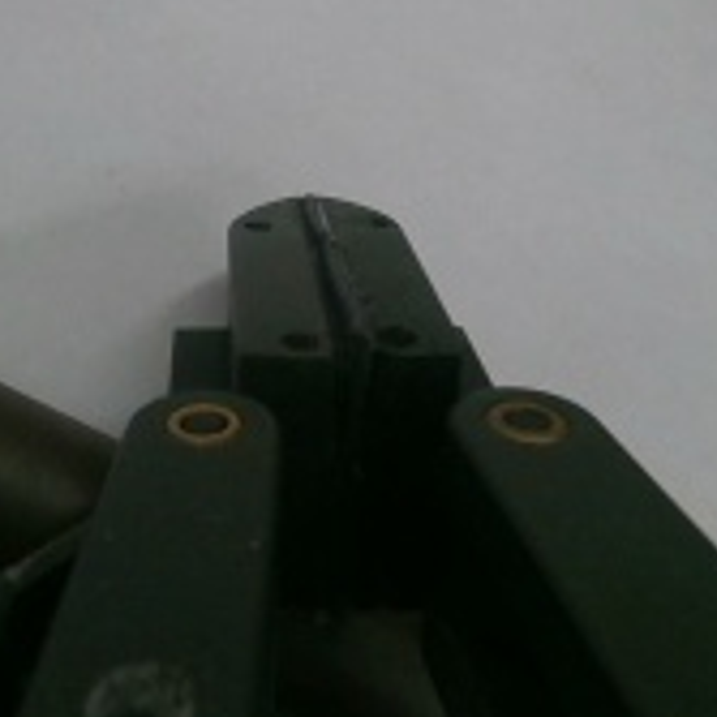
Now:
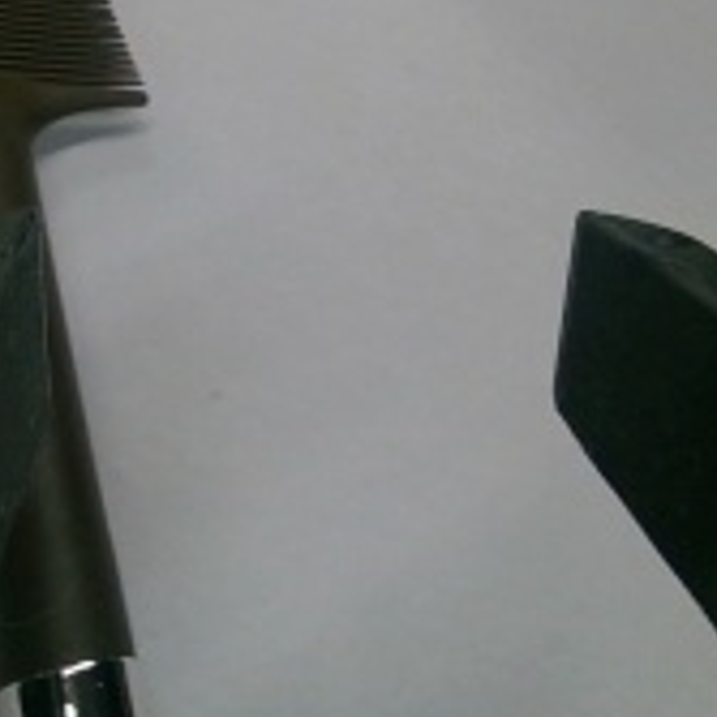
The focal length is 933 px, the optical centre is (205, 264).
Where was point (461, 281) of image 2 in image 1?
hidden
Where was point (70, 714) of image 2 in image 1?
out of view
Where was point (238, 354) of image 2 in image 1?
hidden
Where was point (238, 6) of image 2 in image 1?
out of view
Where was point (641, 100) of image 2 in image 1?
out of view
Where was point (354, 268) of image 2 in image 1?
hidden
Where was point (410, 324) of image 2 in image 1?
hidden
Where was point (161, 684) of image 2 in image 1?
out of view
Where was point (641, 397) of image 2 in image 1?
on the gripper
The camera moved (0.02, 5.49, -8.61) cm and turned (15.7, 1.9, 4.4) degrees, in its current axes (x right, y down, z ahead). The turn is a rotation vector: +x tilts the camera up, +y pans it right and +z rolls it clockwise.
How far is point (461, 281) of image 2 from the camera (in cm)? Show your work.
Same point in image 1: hidden, so can't triangulate
Depth ≈ 19.6 cm
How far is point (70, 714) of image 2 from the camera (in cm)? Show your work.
Same point in image 1: out of view, so can't triangulate
Depth ≈ 11.9 cm
